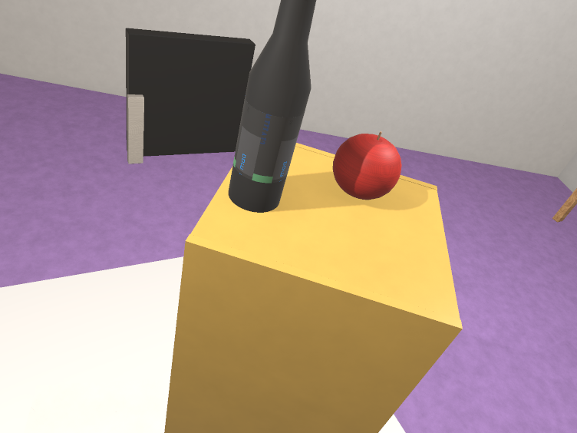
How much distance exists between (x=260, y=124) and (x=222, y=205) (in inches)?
4.13

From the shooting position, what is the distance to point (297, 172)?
1.758ft

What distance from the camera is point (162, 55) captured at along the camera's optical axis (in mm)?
2323

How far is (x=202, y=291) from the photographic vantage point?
0.430m

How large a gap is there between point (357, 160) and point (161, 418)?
2.057 feet

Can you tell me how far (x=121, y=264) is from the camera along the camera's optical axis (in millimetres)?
1965

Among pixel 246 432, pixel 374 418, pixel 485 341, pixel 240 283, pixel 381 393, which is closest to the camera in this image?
pixel 240 283

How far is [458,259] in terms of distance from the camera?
103.03 inches

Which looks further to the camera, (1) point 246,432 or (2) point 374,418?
(1) point 246,432

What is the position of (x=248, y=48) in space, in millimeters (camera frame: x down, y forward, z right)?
(-1024, 2526, -246)

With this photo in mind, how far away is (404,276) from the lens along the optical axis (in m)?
0.428

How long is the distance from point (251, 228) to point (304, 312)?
0.101 meters

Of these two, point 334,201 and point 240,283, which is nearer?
point 240,283

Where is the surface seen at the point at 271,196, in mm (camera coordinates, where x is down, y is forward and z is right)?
(-22, 444, -19)

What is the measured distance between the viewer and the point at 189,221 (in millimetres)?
2309

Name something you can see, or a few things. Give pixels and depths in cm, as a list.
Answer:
- bottle (275, 105): 37.5 cm

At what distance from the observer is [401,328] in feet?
1.327

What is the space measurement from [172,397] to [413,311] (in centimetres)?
36.8
